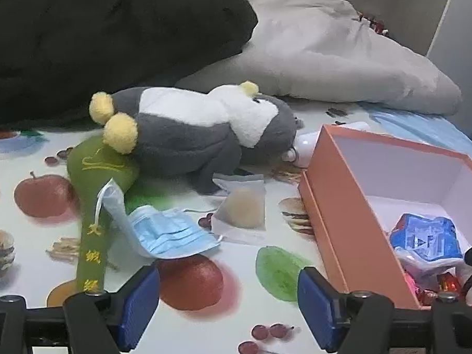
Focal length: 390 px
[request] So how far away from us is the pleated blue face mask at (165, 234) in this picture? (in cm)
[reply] 47.1cm.
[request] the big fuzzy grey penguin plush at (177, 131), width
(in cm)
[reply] 14.7cm.
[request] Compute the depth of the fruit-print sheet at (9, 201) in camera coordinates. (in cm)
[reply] 46.2cm.
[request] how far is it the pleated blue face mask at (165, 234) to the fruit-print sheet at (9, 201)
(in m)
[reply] 0.219m.
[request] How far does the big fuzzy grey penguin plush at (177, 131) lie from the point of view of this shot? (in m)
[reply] 0.509m.
